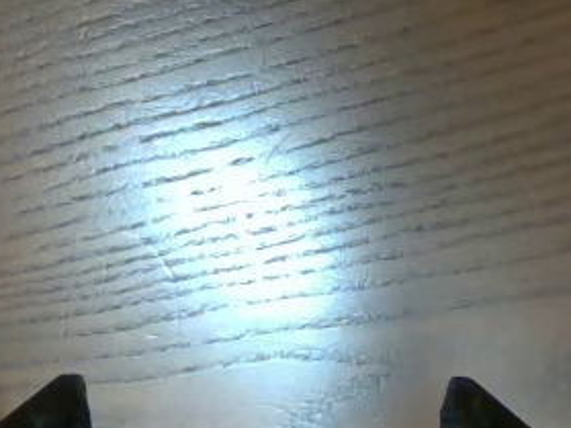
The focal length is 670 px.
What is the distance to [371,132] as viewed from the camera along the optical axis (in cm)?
15.9

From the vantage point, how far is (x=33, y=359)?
20.0 cm

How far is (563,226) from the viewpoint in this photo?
0.172 meters

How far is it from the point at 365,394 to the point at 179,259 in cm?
7.2

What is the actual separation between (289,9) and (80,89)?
2.08 inches

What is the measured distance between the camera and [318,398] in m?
0.206

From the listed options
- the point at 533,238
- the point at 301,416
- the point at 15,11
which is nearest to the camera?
the point at 15,11

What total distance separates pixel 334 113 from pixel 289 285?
0.052 m

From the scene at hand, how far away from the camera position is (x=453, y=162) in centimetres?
16.3

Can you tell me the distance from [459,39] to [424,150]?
0.091ft

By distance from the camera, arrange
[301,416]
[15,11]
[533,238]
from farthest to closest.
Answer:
1. [301,416]
2. [533,238]
3. [15,11]

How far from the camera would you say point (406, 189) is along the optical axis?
0.548 ft

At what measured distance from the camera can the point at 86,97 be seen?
155mm

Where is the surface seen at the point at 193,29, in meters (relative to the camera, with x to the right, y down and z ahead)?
(-0.021, -0.041, 0.147)

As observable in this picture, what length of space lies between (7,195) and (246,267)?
6.6 centimetres

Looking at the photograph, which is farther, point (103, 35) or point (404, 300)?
point (404, 300)

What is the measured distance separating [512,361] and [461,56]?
0.312 ft

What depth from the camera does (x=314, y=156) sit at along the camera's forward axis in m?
0.163

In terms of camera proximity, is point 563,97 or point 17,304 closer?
point 563,97

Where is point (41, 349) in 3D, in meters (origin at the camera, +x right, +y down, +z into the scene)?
(-0.073, 0.040, 0.198)

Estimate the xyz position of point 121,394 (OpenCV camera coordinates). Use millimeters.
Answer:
(-51, 56, 207)

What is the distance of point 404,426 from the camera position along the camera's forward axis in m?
0.211
